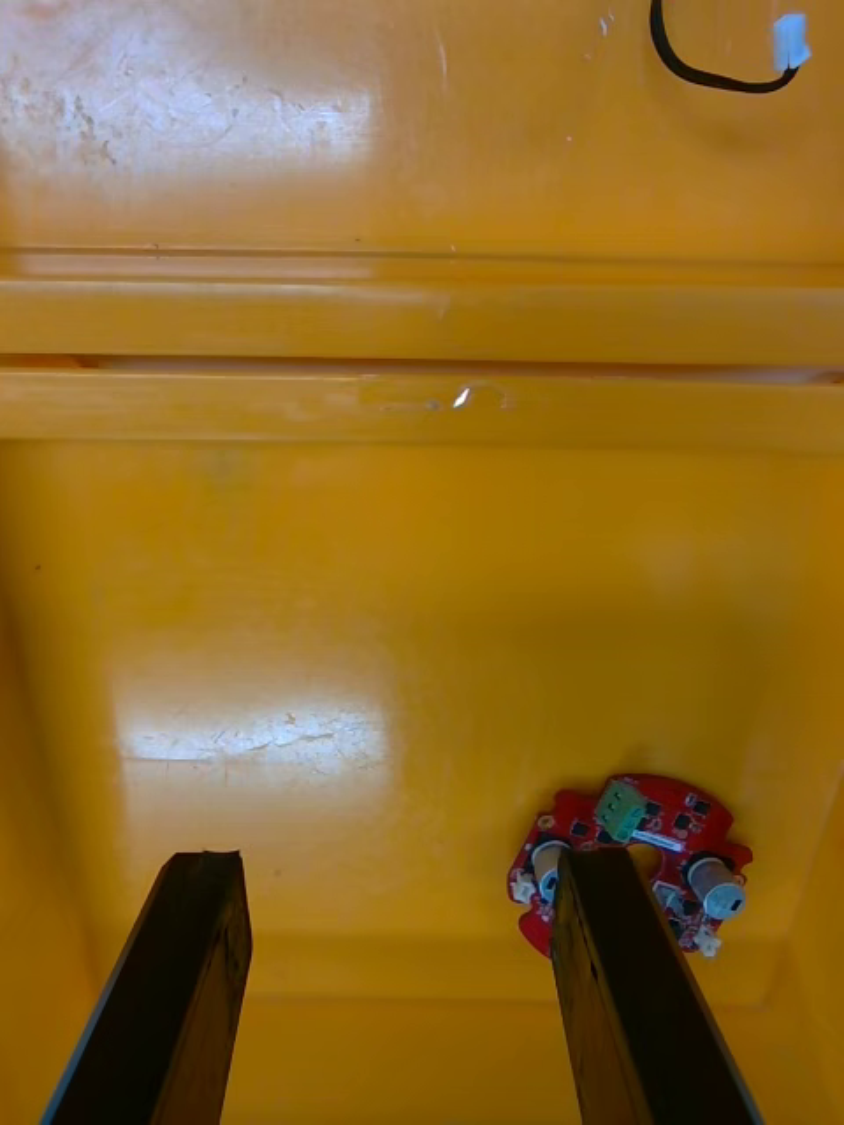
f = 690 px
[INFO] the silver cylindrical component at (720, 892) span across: 1.6 centimeters
